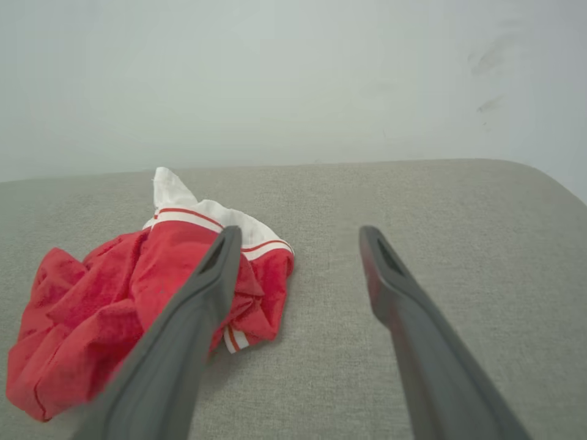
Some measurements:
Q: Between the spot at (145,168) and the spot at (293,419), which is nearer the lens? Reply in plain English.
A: The spot at (293,419) is nearer the lens.
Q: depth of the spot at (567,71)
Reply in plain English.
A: Somewhere near 0.527 m.
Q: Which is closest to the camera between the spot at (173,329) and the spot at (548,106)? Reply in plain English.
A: It's the spot at (173,329).
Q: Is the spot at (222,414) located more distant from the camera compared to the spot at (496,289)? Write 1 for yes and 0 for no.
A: 0
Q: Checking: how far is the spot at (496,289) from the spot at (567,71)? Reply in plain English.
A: It's about 0.553 m.
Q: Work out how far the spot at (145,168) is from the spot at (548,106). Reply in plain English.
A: Looks like 0.894 m.
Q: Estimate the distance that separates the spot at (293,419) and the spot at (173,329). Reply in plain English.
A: Best guess: 0.168 m.
